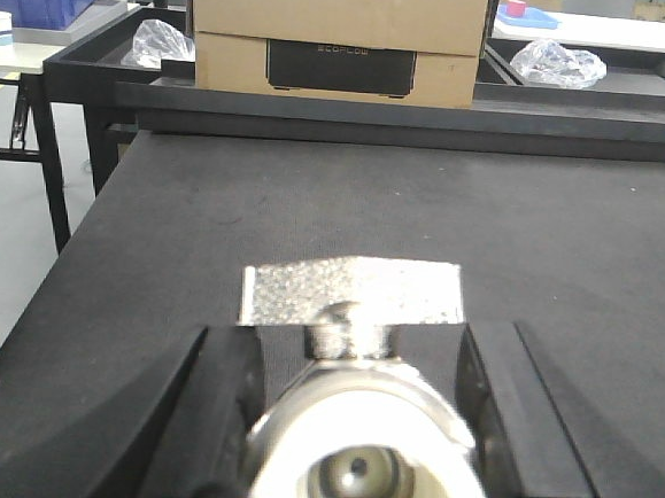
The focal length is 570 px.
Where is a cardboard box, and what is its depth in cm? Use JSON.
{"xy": [293, 24], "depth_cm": 86.0}
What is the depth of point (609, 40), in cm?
193.2
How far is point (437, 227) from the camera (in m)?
0.75
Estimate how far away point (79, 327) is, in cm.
53.3
